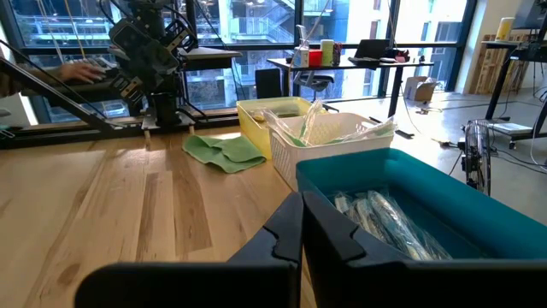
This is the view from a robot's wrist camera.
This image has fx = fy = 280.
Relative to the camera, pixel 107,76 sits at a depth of one hundred two centimetres.
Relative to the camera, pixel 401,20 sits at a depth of four hundred thirty centimetres.
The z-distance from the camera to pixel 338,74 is four hundred twelve centimetres.
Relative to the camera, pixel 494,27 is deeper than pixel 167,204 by four hundred two centimetres.
